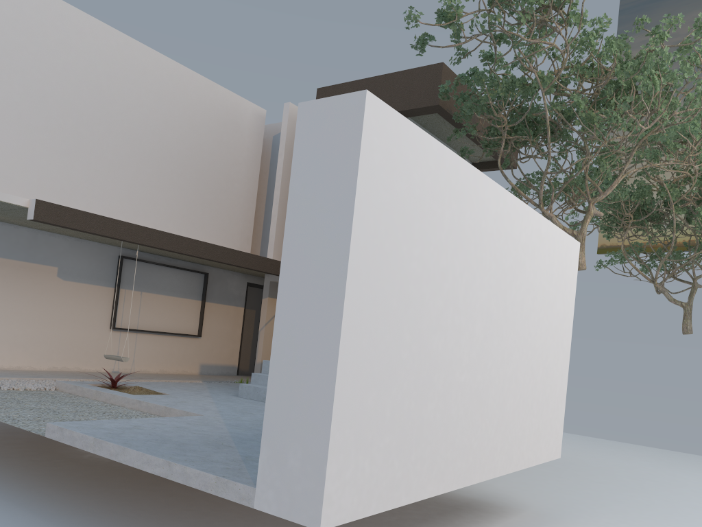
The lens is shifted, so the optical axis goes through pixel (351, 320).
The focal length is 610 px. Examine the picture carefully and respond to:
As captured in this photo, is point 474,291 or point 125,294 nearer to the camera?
point 474,291

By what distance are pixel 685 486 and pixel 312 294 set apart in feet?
27.5

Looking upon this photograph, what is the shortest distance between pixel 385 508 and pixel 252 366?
10.0 metres

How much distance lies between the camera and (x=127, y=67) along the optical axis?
10.5m

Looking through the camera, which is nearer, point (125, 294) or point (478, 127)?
point (125, 294)

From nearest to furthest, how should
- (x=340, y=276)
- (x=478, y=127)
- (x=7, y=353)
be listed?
(x=340, y=276) → (x=7, y=353) → (x=478, y=127)

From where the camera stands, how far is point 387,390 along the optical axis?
3.62 m

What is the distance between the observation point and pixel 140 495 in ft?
18.8

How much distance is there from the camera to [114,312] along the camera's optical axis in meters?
10.5

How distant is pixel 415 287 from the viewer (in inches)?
150

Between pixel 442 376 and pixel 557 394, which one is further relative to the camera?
pixel 557 394

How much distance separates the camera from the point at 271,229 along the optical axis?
41.2 ft

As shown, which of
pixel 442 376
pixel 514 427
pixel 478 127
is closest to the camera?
pixel 442 376

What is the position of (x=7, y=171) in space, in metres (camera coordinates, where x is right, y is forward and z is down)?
(-5.10, 8.98, -2.21)

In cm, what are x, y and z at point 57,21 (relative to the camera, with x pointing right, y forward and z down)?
(-458, 943, -466)

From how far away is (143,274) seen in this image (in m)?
10.9

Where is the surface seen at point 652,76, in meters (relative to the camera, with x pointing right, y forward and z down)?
(3.63, 7.30, -2.94)

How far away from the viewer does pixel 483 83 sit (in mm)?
8033

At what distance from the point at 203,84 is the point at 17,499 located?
8983mm

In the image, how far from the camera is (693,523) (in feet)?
22.7

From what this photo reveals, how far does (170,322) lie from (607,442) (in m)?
9.97

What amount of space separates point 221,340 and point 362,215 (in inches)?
383

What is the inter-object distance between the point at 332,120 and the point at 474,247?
1604 mm
